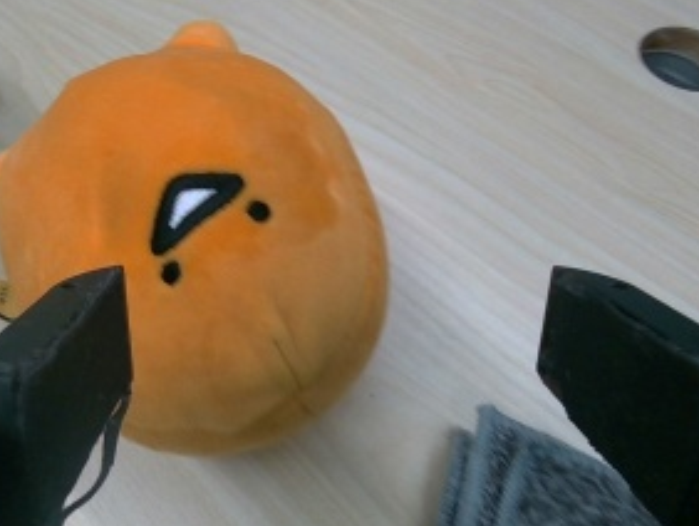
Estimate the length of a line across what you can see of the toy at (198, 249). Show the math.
True size ≈ 12.5 cm
Edge pixels: (52, 103), (341, 392)
Apparent size = √((341 - 52)² + (392 - 103)²) = 409 px
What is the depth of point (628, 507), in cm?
16.2
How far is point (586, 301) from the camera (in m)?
0.08
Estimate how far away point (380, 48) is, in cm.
30.2
